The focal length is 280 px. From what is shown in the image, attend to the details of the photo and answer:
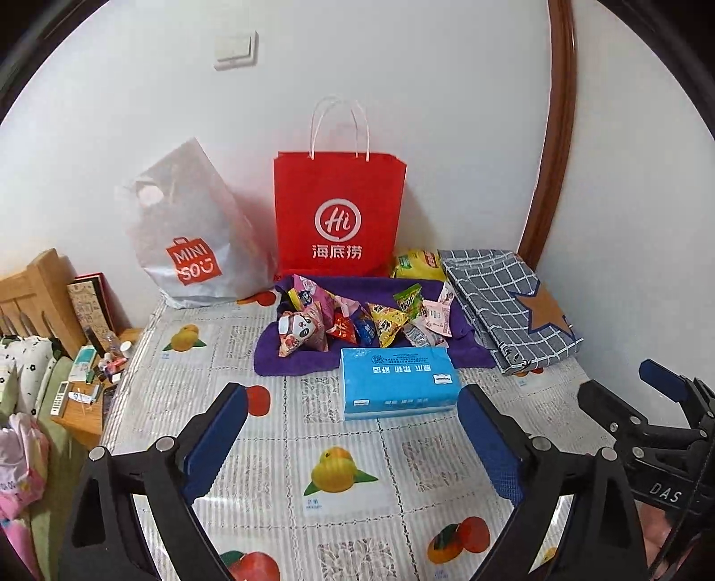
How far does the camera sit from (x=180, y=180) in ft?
1.033

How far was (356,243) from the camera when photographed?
517 mm

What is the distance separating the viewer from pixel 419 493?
26.6cm

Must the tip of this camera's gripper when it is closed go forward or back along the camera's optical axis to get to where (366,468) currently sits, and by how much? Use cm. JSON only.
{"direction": "forward", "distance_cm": 16.5}

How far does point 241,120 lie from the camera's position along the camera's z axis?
1.405 feet

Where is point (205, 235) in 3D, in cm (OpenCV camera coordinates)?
(-24.6, -12.5, 40.2)

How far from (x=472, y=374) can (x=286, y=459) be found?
1.045 ft

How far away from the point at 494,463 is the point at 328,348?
15.05 inches

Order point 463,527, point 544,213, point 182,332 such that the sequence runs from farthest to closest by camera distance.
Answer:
point 544,213, point 182,332, point 463,527

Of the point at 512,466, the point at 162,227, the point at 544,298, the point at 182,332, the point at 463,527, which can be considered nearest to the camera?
the point at 512,466

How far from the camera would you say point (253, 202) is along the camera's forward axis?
0.546 m

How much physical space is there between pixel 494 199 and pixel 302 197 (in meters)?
0.508

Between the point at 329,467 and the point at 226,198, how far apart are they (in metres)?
0.444

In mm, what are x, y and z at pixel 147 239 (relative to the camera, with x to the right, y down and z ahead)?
(-370, -128, 383)

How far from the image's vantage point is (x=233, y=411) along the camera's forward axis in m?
0.096

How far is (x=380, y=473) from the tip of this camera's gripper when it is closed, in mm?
230

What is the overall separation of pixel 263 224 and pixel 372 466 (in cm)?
53.1

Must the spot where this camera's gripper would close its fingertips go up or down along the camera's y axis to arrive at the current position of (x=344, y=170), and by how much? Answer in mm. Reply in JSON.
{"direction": "up", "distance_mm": 272}

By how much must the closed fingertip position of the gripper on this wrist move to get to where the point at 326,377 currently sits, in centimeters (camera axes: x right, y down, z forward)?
(-3.8, 6.6, 27.0)

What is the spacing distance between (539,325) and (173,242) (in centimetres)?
74.4

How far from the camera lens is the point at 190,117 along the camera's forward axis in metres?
0.393

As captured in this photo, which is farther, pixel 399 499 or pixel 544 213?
pixel 544 213

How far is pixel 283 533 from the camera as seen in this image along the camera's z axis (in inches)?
8.65

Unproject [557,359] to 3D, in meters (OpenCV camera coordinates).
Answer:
(0.406, 0.098, 0.429)

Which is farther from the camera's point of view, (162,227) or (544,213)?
(544,213)

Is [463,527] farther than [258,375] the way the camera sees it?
No

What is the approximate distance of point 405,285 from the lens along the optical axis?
1.867 feet
